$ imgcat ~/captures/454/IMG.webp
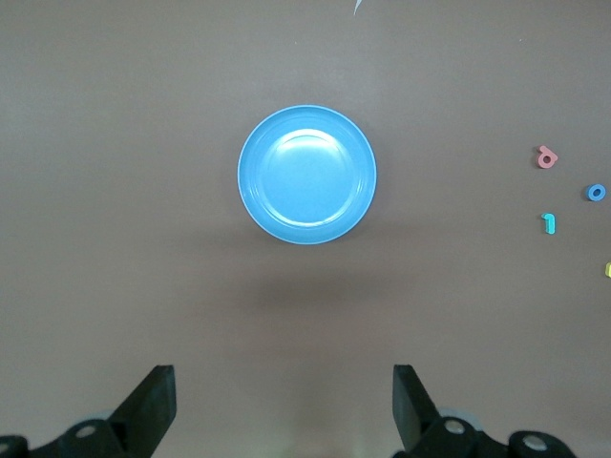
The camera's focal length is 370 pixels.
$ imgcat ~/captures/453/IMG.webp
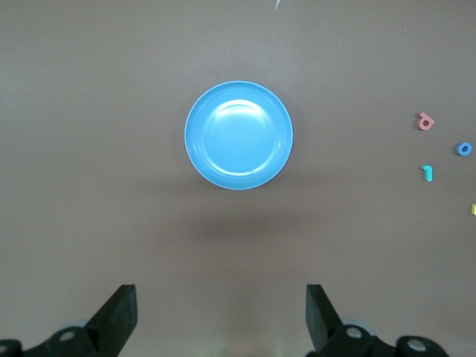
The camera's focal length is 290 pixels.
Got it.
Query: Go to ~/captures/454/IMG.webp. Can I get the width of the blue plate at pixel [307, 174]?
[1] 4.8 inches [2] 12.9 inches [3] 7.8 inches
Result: 3
